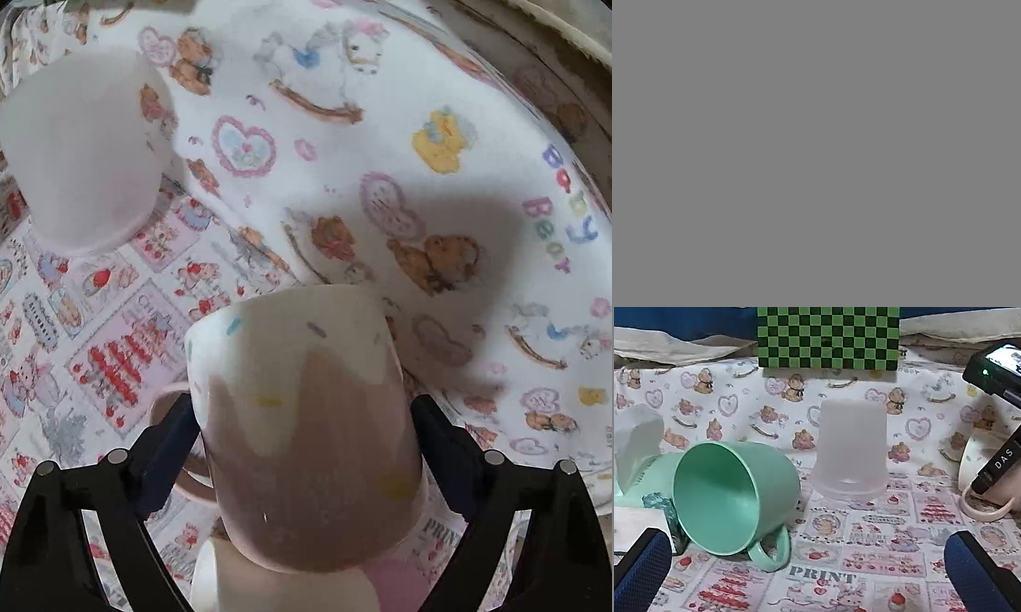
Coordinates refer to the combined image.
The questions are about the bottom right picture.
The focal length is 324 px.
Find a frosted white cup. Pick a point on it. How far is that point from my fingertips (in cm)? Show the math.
Where the fingertips would meet: at (804, 522), depth ≈ 13.1 cm
Frosted white cup: at (851, 452), depth ≈ 37.0 cm
Forward = object depth − fingertip depth = 37.0 − 13.1 = 23.9 cm
Right of the fingertips ≈ 5.3 cm
Down from the fingertips ≈ -1.8 cm
Distance = √(forward² + right² + down²) = √(23.9² + 5.3² + (-1.8)²) = 24.5 cm
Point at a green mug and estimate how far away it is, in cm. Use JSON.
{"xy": [734, 497], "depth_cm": 30.2}
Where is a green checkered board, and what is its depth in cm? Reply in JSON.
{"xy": [827, 323], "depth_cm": 37.1}
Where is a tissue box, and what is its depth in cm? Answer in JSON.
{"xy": [628, 513], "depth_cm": 24.5}
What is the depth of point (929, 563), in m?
0.252
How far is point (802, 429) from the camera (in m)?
0.438
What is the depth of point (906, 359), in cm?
49.5
